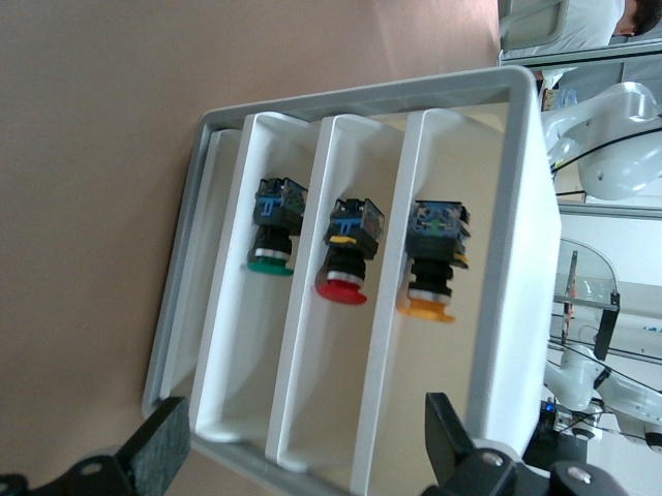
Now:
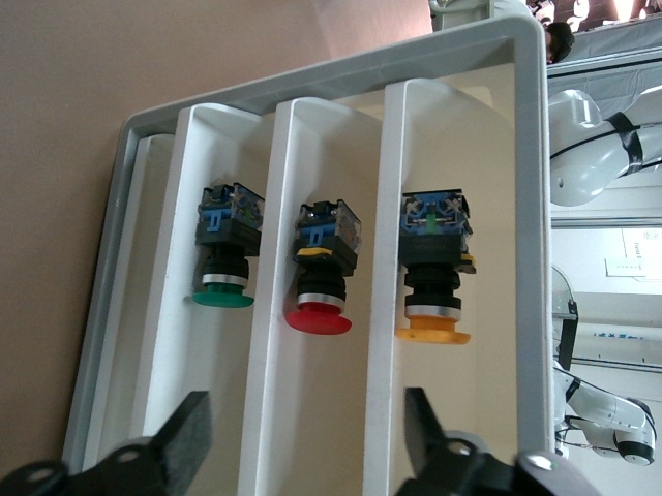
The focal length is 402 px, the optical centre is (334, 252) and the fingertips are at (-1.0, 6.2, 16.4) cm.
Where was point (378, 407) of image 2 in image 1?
[375, 362]
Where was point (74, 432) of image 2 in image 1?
[157, 358]
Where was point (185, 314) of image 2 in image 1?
[241, 278]
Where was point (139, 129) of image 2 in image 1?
[212, 124]
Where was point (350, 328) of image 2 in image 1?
[365, 301]
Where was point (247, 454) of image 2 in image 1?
[280, 387]
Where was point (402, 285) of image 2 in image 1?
[409, 272]
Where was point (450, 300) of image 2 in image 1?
[442, 289]
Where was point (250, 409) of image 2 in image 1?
[284, 355]
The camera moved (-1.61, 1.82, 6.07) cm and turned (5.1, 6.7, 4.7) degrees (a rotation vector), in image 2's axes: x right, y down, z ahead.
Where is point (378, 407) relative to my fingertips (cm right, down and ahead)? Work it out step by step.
Match in image 1: (375, 362)
Lens distortion: small
With the camera's turn undone = (375, 362) rotated by (-5.1, -6.7, -4.7) degrees = (339, 399)
Parallax in x = 339 - 378 = -39 px
Pixels from centre = 339 - 334 = 5 px
Depth = (focal length * move right - pixels from centre * move ahead) / parallax = (402 * (-1.61) - 5 * 6.07) / (-39) = (-647.22 - 30.35) / (-39) = -677.57 / (-39) = 17.4 cm
Right of the camera = (x - centre x) * depth / focal length = (378 - 334) * 17.4 / 402 = 1.9 cm
Down from the camera = (y - centre y) * depth / focal length = (407 - 252) * 17.4 / 402 = 6.7 cm
From the fingertips = (right, down, depth) - fingertips = (1.9, 6.7, 17.4) - (-1.0, 6.2, 16.4) = (2.9, 0.5, 1.0) cm
Between the fingers? maybe
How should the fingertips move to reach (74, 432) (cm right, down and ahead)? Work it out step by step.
Match in image 1: (157, 358)
Lens distortion: small
With the camera's turn undone = (157, 358) rotated by (-5.1, -6.7, -4.7) degrees = (103, 423)
Parallax in x = 103 - 74 = 29 px
Pixels from centre = 103 - 334 = -231 px
Depth = (focal length * move right - pixels from centre * move ahead) / parallax = (402 * (-1.61) - (-231) * 6.07) / 29 = (-647.22 - (-1402.17)) / 29 = 754.95 / 29 = 26.0 cm
Right of the camera ~ -17.0 cm
Down from the camera ~ 11.8 cm
From the fingertips = (right, down, depth) - fingertips = (-17.0, 11.8, 26.0) - (-1.0, 6.2, 16.4) = (-16.0, 5.6, 9.6) cm
Between the fingers? no
